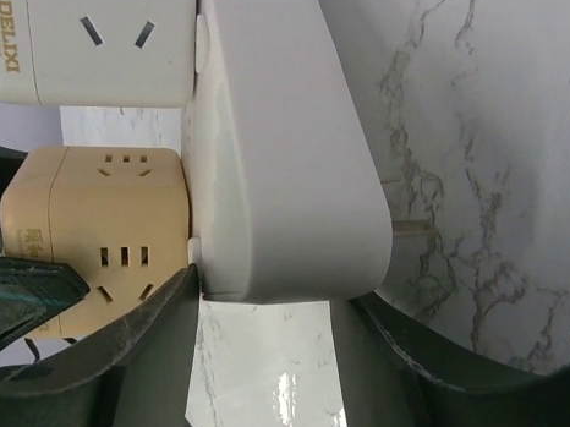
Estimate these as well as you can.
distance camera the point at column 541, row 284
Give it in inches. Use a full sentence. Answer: The z-distance from the camera to the point at column 541, row 284 is 4 inches.
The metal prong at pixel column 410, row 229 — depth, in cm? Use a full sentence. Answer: The camera sees the metal prong at pixel column 410, row 229 at a depth of 13 centimeters.
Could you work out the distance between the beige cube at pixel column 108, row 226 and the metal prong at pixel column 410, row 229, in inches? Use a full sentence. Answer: The segment joining the beige cube at pixel column 108, row 226 and the metal prong at pixel column 410, row 229 has a length of 4 inches.
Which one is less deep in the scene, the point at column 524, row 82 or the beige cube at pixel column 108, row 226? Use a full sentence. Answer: Of the point at column 524, row 82 and the beige cube at pixel column 108, row 226, the shallower in depth is the point at column 524, row 82.
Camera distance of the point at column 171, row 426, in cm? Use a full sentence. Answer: Along the camera's viewing axis, the point at column 171, row 426 is 10 centimeters out.
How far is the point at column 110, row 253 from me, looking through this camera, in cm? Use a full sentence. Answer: From where the picture was taken, the point at column 110, row 253 is about 16 centimeters away.
